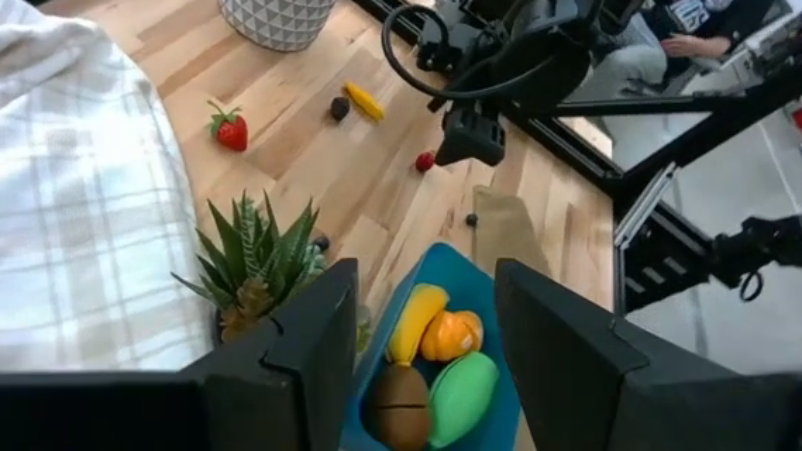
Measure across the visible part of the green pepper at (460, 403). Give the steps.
Actual size ≈ 4.8 cm
Endpoints: (433, 384), (481, 418)
Size in the image = sqrt((481 - 433)^2 + (418 - 384)^2) = 59 px
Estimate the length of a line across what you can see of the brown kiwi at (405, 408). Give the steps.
Actual size ≈ 4.6 cm
Endpoints: (368, 408), (429, 408)
Size in the image = 429 - 368 = 61 px
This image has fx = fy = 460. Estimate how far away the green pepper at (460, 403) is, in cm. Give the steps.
Distance from the camera = focal length * actual size / size in the image = 460 * 4.8 / 59 = 37.4 cm
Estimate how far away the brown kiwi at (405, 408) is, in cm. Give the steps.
Distance from the camera = focal length * actual size / size in the image = 460 * 4.6 / 61 = 34.7 cm
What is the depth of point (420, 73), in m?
0.702
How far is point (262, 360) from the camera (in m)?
0.060
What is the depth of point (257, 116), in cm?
49.1
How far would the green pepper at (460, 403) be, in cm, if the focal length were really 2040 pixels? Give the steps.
Distance from the camera = focal length * actual size / size in the image = 2040 * 4.8 / 59 = 166.0 cm
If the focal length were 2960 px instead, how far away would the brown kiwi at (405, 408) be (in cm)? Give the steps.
Distance from the camera = focal length * actual size / size in the image = 2960 * 4.6 / 61 = 223.2 cm
